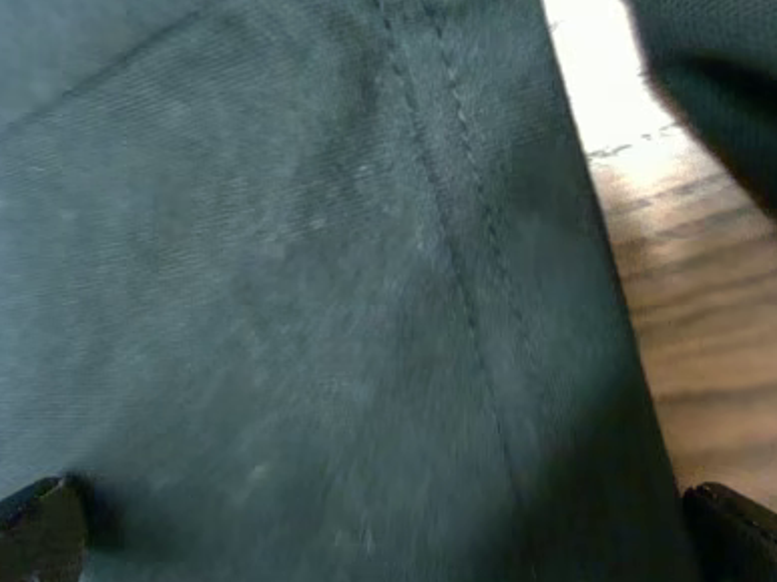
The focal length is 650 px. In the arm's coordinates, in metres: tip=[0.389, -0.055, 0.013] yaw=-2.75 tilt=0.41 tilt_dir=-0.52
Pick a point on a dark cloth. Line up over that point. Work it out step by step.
Dark cloth: at (175, 253)
Where the gripper would land: (394, 485)
Offset right in the image: about -0.038 m
Offset up in the image: about 0.037 m
Image right, in the arm's axes = (cos(yaw), sin(yaw)) = (cos(-2.75), sin(-2.75)) = (-0.924, -0.382)
Image up, in the arm's axes = (-sin(yaw), cos(yaw)) = (0.382, -0.924)
Move = offset right * image right + offset up * image up = -0.038 * (-0.924, -0.382) + 0.037 * (0.382, -0.924) = (0.049, -0.020) m
Target = tip + move = (0.389, -0.055) + (0.049, -0.020) = (0.438, -0.075) m
Length of the move = sqrt(0.049^2 + (-0.020)^2) = 0.053 m
Lined up to begin with (within 0.02 m)? 0.053 >= 0.02, so no
